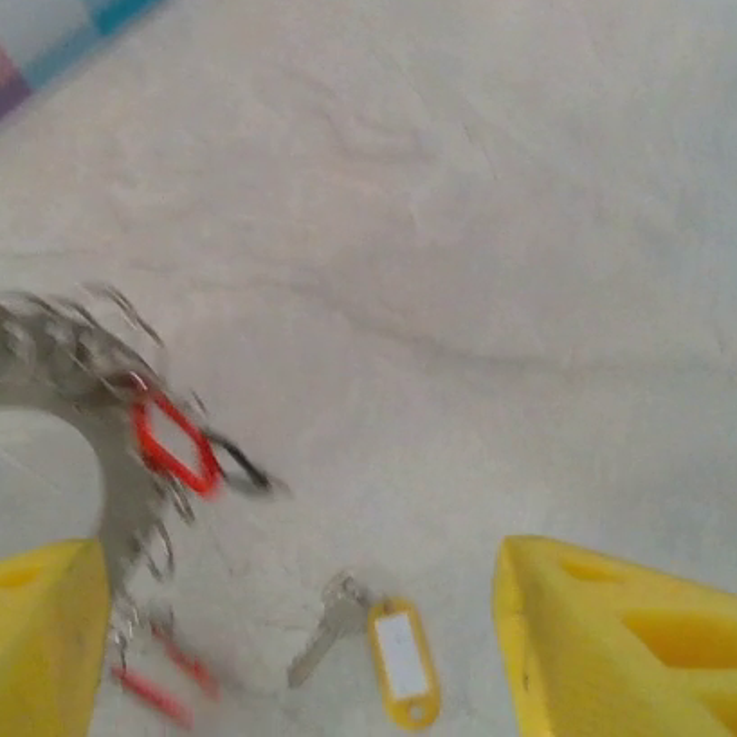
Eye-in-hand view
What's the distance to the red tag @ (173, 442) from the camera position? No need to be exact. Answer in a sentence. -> It's about 21 cm away.
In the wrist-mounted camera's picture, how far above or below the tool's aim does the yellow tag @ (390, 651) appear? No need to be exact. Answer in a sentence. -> Offset is 18 cm down.
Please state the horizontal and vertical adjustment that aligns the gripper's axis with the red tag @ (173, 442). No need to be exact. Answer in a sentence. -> It's 4 cm left and 5 cm down.
